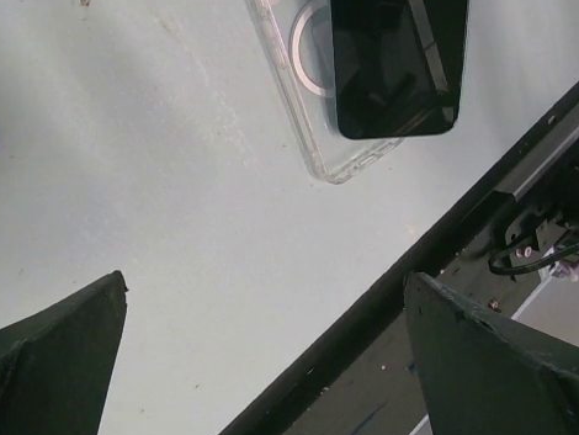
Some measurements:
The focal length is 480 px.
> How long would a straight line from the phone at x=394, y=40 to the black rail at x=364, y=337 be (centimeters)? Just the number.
21.0
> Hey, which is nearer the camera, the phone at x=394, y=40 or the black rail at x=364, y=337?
phone
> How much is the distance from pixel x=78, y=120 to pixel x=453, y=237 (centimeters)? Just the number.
30.2
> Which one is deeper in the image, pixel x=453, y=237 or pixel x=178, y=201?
pixel x=453, y=237
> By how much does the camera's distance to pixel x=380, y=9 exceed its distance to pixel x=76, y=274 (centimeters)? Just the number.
4.0
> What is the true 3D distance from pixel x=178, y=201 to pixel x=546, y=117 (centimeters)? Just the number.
34.0
